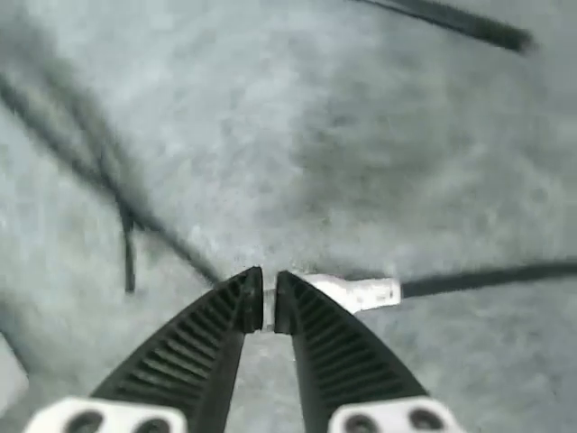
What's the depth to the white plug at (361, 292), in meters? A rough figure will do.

0.15

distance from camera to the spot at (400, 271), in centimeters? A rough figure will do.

15

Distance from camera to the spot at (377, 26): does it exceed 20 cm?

No

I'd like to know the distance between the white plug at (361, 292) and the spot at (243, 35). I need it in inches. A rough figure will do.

4

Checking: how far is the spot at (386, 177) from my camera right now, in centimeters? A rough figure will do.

14

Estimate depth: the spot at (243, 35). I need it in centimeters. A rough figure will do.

13

